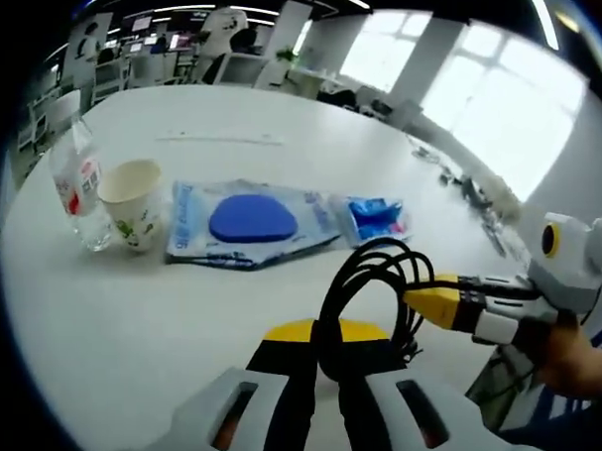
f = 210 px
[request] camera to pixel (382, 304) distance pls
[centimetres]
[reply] 23.6
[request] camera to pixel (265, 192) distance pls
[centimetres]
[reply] 29.4
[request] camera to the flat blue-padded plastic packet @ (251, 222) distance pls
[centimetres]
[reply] 25.1
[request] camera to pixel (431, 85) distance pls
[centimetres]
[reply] 181.6
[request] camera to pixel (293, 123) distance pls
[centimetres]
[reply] 57.5
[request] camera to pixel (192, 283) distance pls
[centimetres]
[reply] 18.8
